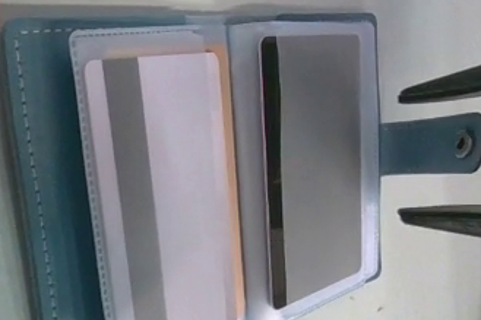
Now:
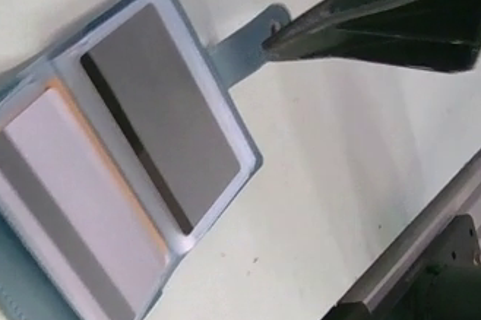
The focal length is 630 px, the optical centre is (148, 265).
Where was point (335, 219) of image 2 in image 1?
[460, 277]
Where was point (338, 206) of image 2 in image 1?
[466, 263]
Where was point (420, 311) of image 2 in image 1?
out of view
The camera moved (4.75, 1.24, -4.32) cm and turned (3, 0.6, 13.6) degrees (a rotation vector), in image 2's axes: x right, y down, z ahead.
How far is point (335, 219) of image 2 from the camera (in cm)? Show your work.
In image 1: (460, 277)
Lens distortion: small
Corrected for the turn = (460, 277) rotated by (-3, -0.6, -13.6) degrees = (450, 237)
Disparity in x = 450 - 335 = 115 px
Pixels from centre = 450 - 148 = 302 px
Depth = (focal length * move right - pixels from centre * move ahead) / disparity = (630 * 4.75 - 302 * (-4.32)) / 115 = (2992.5 - (-1304.64)) / 115 = 4297.14 / 115 = 37.4 cm
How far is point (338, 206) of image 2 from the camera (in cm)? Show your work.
In image 1: (466, 263)
Lens distortion: small
Corrected for the turn = (466, 263) rotated by (-3, -0.6, -13.6) degrees = (452, 222)
Disparity in x = 452 - 338 = 114 px
Pixels from centre = 452 - 148 = 304 px
Depth = (focal length * move right - pixels from centre * move ahead) / disparity = (630 * 4.75 - 304 * (-4.32)) / 114 = (2992.5 - (-1313.28)) / 114 = 4305.78 / 114 = 37.8 cm
